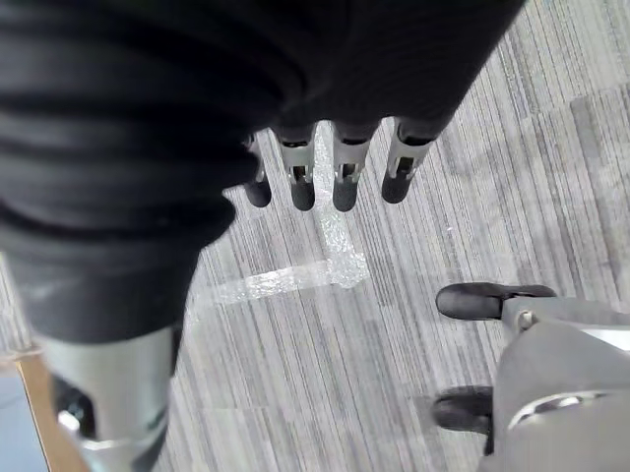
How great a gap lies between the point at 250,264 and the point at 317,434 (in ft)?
1.41

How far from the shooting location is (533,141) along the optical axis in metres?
0.51

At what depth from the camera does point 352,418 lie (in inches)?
27.33

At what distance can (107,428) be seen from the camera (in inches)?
2.40

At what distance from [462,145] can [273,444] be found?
0.80m

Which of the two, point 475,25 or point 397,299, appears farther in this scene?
point 397,299

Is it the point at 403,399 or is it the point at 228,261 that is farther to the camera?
the point at 228,261

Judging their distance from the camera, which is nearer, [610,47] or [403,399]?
[610,47]

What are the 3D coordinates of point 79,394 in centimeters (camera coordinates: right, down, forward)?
(-3.9, 2.5, 5.5)

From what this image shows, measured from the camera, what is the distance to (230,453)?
0.86 m

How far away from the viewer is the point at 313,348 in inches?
27.97

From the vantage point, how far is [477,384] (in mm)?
581

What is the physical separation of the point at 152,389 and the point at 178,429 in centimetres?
105.4

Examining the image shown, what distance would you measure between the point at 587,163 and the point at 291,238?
1.723 feet

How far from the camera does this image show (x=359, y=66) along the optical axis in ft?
0.23

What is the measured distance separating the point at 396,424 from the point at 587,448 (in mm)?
635

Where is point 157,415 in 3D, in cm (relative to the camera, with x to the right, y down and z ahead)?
(-3.3, 3.8, 7.2)

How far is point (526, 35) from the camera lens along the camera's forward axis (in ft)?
1.63

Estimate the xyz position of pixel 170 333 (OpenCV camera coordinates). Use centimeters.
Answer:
(-2.5, 1.6, 6.0)

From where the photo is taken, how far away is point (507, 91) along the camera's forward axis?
20.36 inches

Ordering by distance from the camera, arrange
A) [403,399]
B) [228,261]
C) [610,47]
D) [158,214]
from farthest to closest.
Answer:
1. [228,261]
2. [403,399]
3. [610,47]
4. [158,214]

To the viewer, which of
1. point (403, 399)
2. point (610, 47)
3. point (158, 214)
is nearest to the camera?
point (158, 214)
